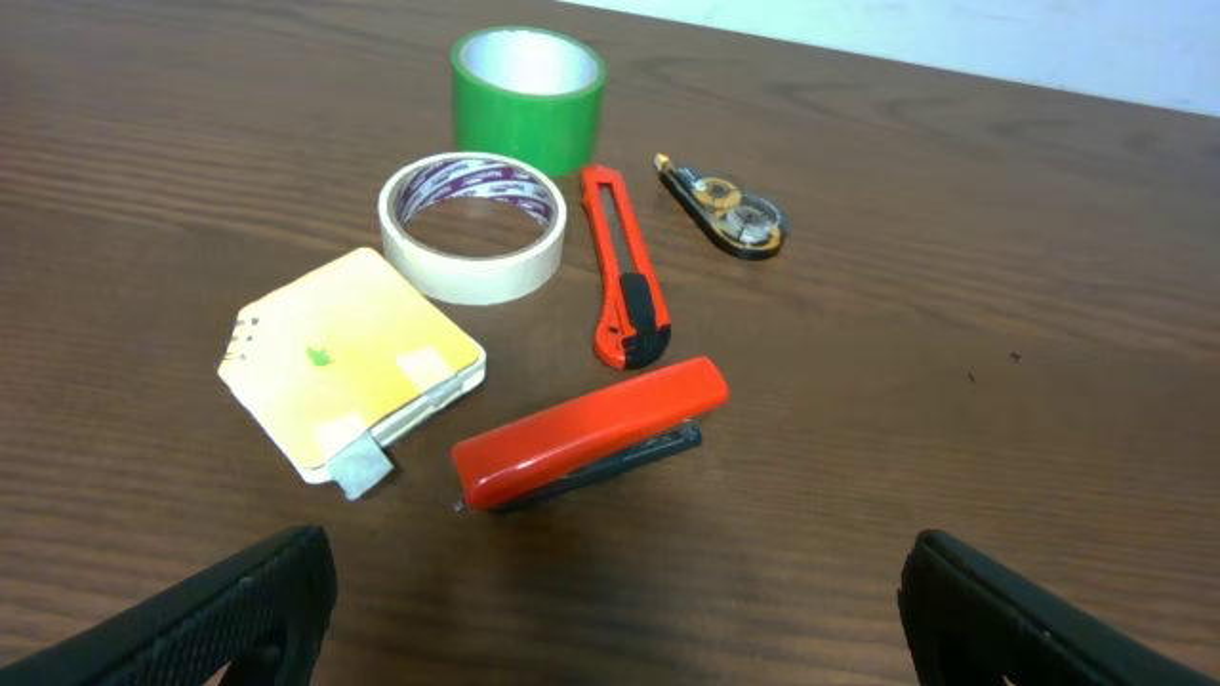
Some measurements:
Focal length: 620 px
Operator: Does the stapler fit in 0.8 in of space side to side?
Robot: No.
Operator: Guess the length of the stapler. Use inches.
Robot: Around 4.2 in.
